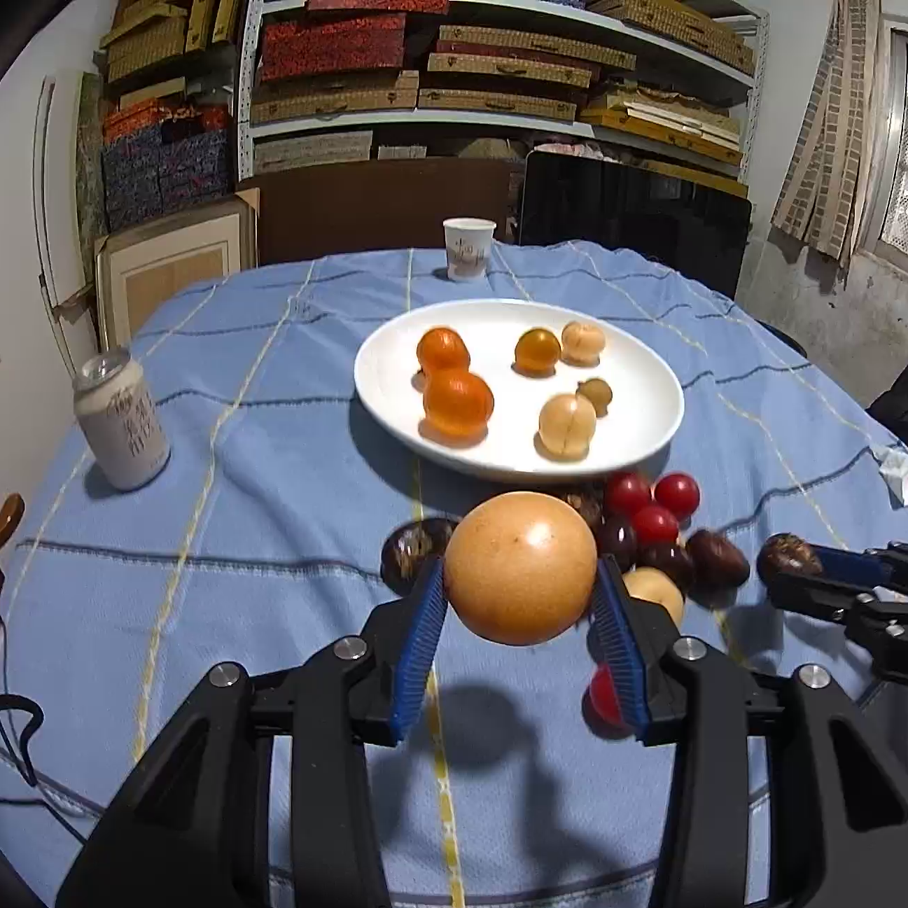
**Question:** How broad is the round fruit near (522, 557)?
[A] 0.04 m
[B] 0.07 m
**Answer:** A

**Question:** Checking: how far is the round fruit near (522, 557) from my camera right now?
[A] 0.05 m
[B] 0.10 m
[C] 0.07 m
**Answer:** B

